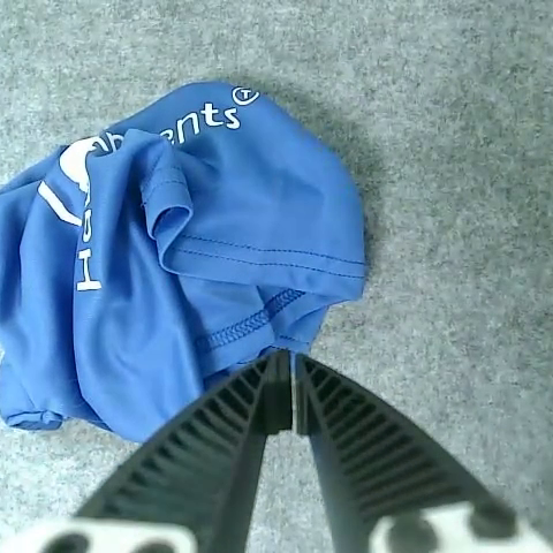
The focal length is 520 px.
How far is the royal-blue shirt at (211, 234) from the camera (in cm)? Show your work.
Physical size ≈ 17.9 cm
Edge pixels: (2, 348), (341, 165)
Apparent size = √((341 - 2)² + (348 - 165)²) = 385 px
Depth = focal length · physical size / apparent size = 520 · 17.9 / 385 = 24.2 cm
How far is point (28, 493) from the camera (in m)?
0.290
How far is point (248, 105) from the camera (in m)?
0.234
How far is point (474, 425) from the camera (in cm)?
26.6
